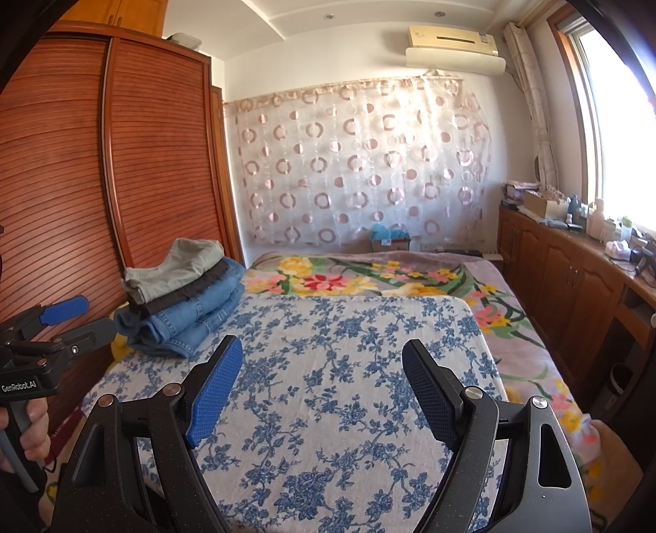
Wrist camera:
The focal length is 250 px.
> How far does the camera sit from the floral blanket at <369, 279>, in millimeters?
Roughly 1258 millimeters.
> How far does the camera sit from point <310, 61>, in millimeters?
Roughly 1670 millimeters.
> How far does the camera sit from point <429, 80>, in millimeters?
Roughly 1501 millimeters.
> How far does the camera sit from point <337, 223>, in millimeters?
Roughly 2200 millimeters.
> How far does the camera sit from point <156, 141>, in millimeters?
Roughly 843 millimeters.
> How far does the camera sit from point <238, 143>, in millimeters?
Roughly 2110 millimeters.
